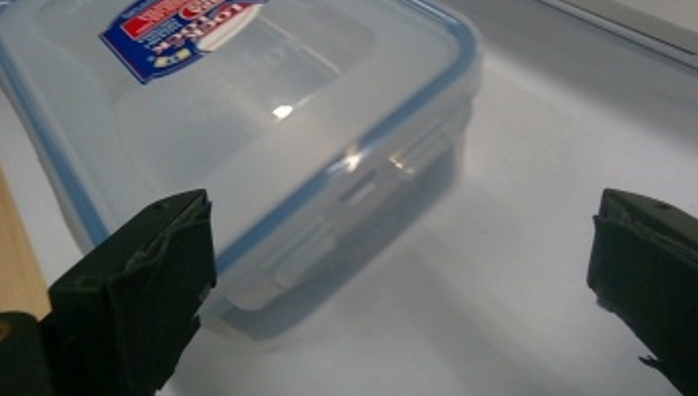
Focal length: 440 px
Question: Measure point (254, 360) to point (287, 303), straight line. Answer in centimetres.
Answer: 2.3 cm

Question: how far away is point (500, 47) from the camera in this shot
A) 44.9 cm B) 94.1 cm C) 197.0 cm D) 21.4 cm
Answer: D

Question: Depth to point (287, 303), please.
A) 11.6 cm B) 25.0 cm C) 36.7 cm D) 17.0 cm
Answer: D

